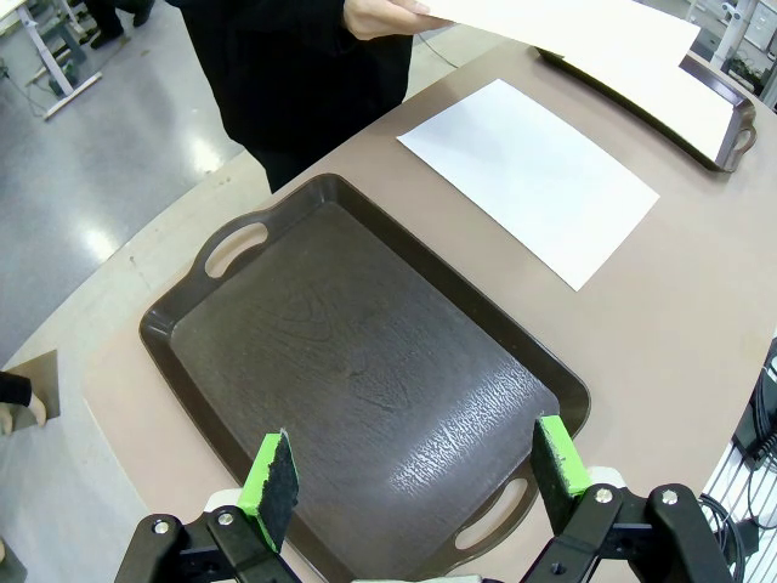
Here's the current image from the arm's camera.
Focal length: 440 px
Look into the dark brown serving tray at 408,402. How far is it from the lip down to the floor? 0.5 inches
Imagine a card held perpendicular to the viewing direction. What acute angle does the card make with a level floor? 26°
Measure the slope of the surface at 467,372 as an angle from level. 1°
